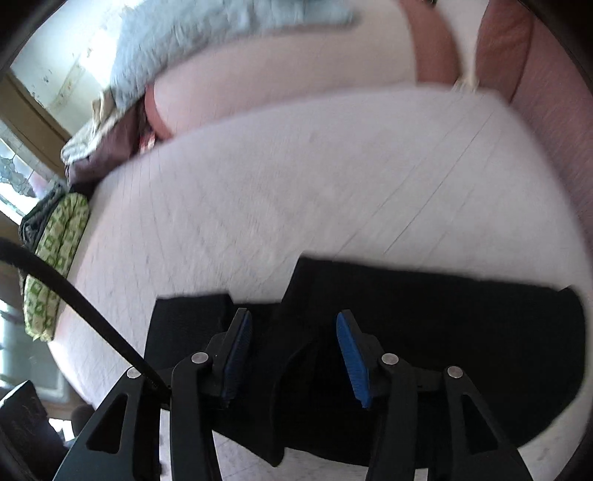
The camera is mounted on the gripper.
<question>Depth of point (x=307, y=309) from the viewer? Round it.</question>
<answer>0.17 meters</answer>
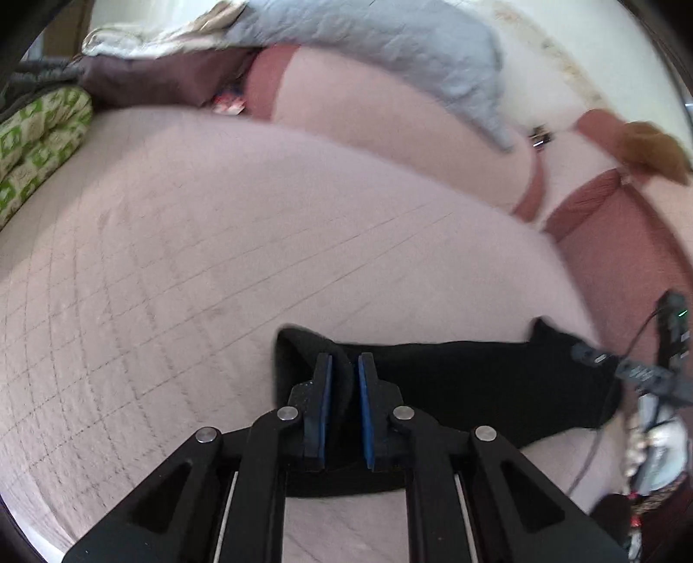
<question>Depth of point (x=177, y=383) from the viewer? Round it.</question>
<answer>0.15 meters</answer>
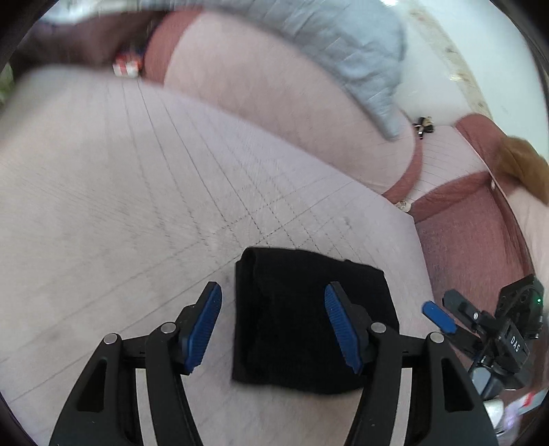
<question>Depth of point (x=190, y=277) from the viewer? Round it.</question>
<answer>0.19 meters</answer>
